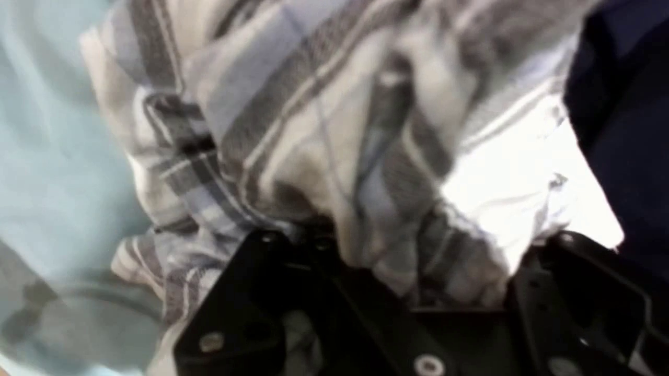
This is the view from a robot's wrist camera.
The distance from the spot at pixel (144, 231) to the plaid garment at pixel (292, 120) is one hundred thirty-seven millimetres.
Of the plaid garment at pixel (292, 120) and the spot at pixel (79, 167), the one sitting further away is the spot at pixel (79, 167).
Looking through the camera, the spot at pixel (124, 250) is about one hundred ninety-five millimetres away.
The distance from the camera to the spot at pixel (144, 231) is two hundred millimetres.
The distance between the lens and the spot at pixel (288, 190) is one hundred eight millimetres.
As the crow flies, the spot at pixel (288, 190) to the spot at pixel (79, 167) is one hundred thirty-five millimetres.
